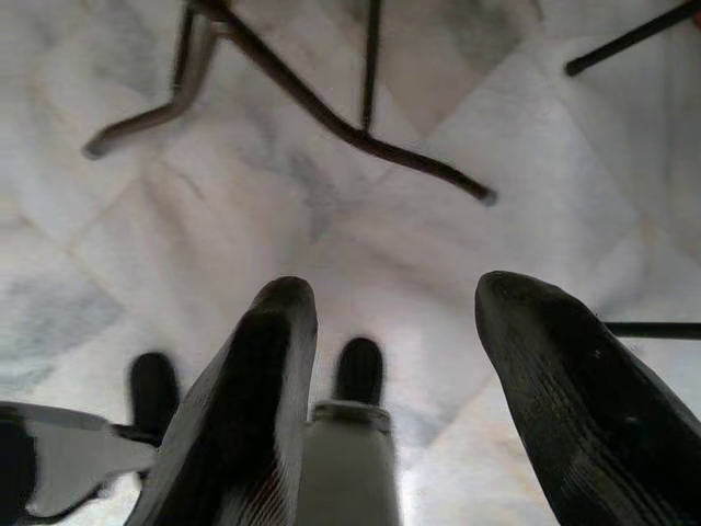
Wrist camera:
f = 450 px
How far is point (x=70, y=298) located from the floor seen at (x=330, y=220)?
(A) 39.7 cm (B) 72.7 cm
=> (A)
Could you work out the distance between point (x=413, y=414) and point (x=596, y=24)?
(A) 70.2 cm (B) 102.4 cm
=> (A)
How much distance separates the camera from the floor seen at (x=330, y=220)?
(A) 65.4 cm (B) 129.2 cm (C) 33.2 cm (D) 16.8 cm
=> (A)
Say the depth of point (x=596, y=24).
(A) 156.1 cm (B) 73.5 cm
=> (B)
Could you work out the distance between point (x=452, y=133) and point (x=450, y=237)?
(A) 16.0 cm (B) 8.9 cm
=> (A)
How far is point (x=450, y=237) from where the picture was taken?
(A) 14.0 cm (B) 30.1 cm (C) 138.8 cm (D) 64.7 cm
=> (D)
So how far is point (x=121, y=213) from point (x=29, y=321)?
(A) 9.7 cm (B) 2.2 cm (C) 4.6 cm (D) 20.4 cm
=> (D)
